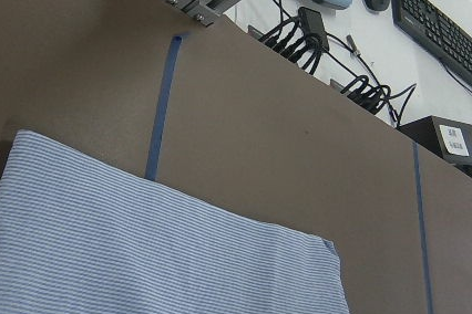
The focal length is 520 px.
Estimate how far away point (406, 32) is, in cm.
105.5
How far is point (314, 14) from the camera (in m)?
0.833
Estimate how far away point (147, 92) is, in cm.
43.8
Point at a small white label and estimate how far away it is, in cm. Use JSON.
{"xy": [452, 136], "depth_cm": 86.9}
